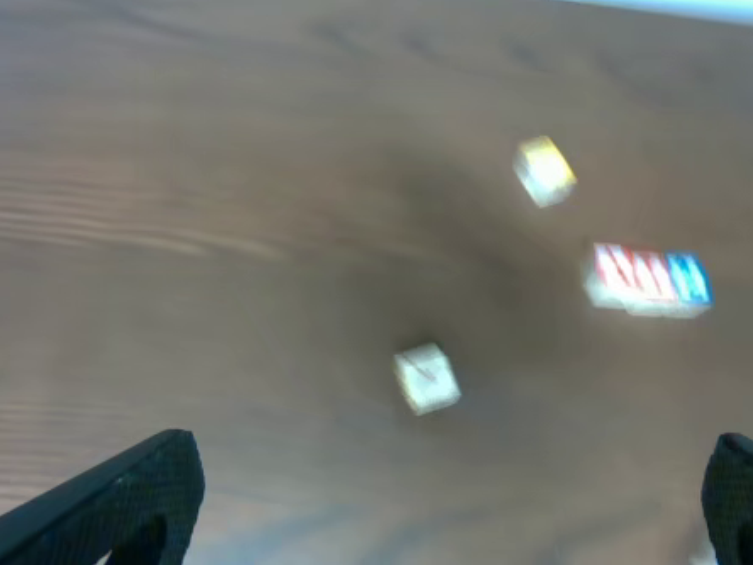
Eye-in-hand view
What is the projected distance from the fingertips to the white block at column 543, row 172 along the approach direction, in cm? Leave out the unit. 38.2
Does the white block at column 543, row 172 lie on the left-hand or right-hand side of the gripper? right
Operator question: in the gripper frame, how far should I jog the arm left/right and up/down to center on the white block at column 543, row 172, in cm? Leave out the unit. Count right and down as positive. 8.0, 6.1
